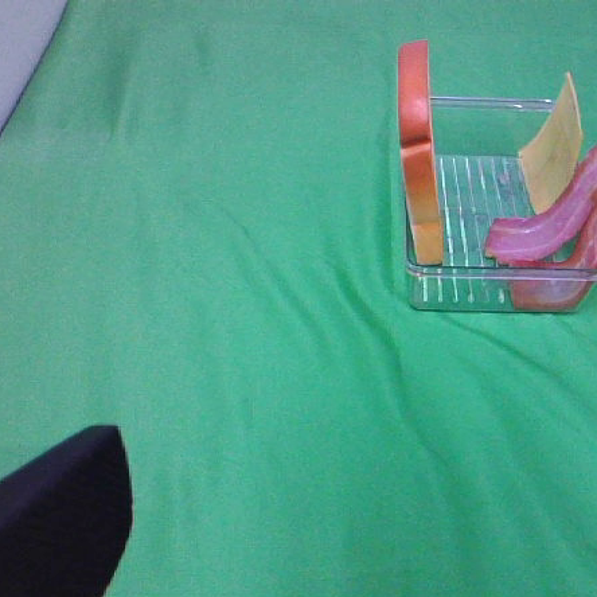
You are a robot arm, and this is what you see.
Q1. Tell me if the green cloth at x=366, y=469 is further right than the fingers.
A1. Nope

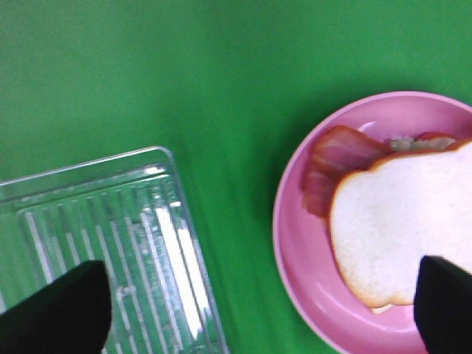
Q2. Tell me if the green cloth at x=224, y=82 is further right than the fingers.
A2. Nope

